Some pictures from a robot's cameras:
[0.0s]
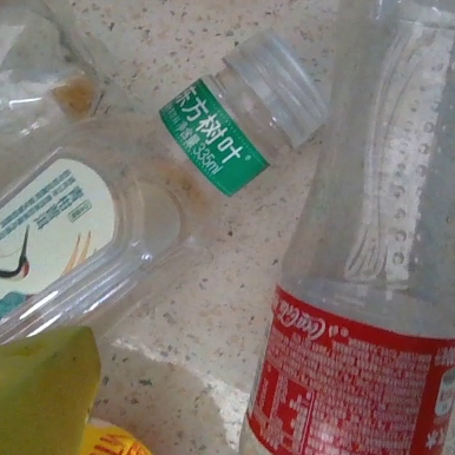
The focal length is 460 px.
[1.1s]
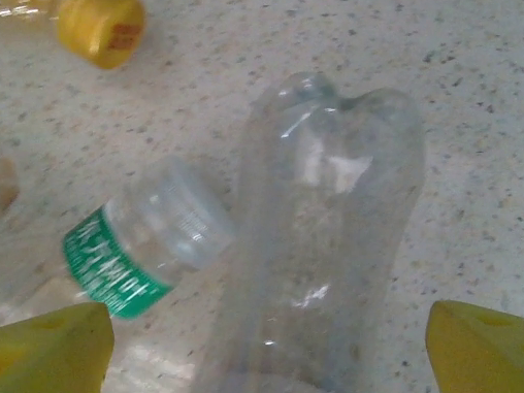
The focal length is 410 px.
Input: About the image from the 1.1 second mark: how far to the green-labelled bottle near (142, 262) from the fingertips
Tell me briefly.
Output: Around 2.1 in to the green-labelled bottle near (142, 262).
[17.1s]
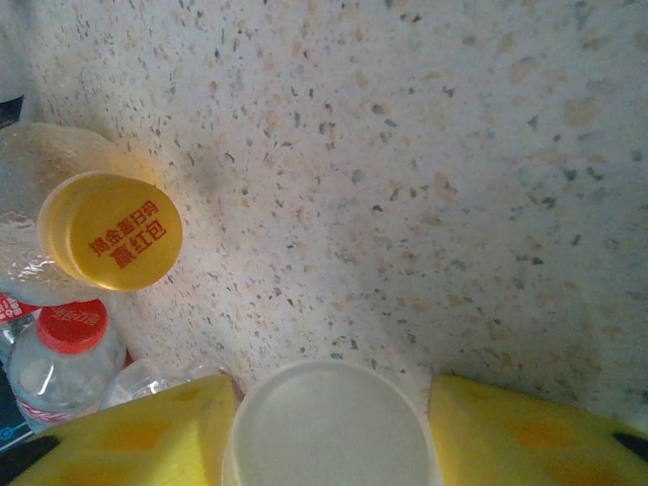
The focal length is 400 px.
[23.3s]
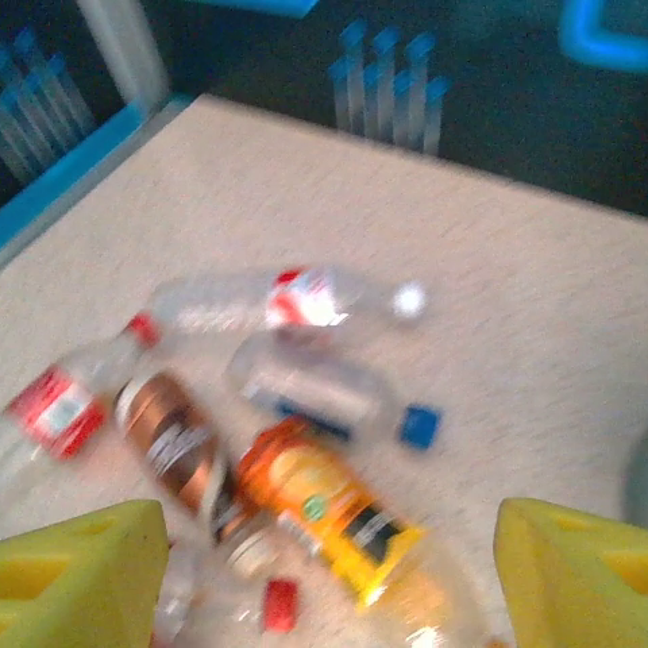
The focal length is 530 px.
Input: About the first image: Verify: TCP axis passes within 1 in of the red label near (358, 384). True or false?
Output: false
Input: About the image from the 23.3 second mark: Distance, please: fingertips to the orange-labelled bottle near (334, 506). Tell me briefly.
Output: 9.8 in, roughly.
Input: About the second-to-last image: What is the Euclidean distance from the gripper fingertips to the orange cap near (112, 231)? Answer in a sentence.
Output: The fingertips are 2.6 in from the orange cap near (112, 231).
